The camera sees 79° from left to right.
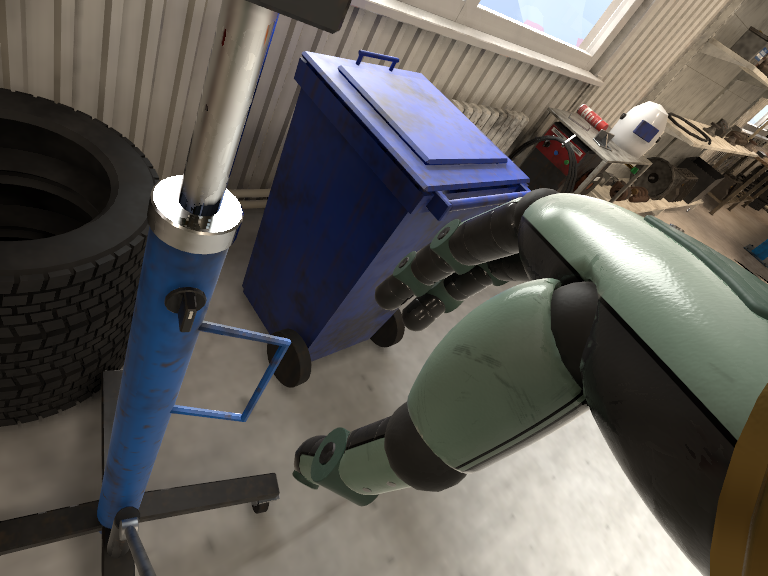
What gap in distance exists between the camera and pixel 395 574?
54.59 inches

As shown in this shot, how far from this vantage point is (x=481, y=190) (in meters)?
1.205

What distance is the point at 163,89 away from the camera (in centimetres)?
152.8

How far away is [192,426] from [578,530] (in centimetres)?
149.6

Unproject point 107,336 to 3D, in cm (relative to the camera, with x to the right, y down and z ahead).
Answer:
(-69.9, 12.3, 117.4)

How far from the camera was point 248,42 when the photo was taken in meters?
0.343

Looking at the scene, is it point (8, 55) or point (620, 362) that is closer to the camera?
point (620, 362)

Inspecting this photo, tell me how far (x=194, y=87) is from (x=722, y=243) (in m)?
6.554

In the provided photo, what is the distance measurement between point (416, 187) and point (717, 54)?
3604 millimetres

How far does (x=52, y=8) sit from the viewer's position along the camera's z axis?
1.204 m

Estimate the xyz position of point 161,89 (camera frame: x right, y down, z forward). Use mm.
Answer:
(-731, -652, 1525)

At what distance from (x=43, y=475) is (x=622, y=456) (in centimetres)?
146.9

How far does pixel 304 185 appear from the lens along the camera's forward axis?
1374 millimetres

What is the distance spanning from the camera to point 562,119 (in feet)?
8.645

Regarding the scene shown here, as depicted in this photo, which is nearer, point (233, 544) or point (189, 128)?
point (233, 544)

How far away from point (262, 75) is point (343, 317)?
3.087 ft

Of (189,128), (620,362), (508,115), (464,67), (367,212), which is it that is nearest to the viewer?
(620,362)

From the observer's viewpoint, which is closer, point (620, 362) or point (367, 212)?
point (620, 362)

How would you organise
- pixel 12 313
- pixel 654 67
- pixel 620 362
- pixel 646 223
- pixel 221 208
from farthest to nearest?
1. pixel 654 67
2. pixel 12 313
3. pixel 221 208
4. pixel 646 223
5. pixel 620 362

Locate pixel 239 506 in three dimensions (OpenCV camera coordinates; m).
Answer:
(-0.408, 0.618, 1.312)

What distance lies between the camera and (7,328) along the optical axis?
35.93 inches

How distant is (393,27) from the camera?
1844 millimetres
